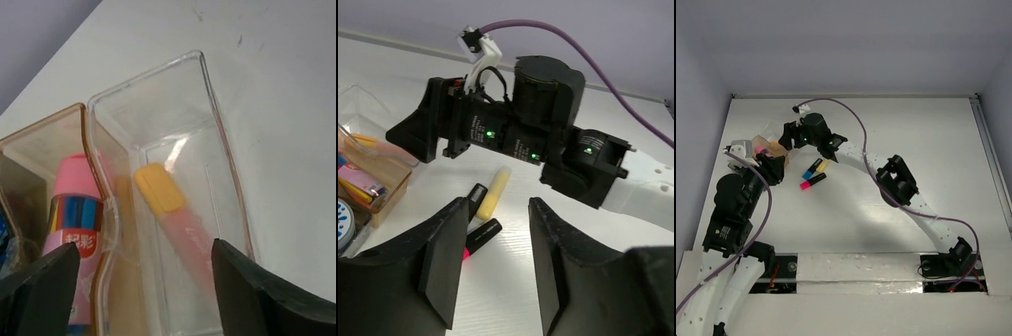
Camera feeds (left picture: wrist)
Question: For alignment with the pink stick located at (75,212), would you move the gripper left or right? Reply in plain English.
Answer: Going by the photo, left.

Question: Determine the left-right offset of the orange-pink tube located at (176,220) from the fingertips. Reply in plain English.
Answer: Roughly 1.8 centimetres to the right for the orange-pink tube located at (176,220).

Question: Relative to where the hand is now, is the adjoining brown container located at (24,152) left or right? Reply in plain English.
Answer: For the adjoining brown container located at (24,152), it's left.

Question: How far ahead of the fingertips is the orange-pink tube located at (176,220), measured along the gripper's pointing direction? Reply in plain English.
Answer: 4.9 centimetres from the fingertips.

Question: Report the depth value at the pink stick located at (75,212). Reply in plain English.
Answer: 22.1 centimetres or so.

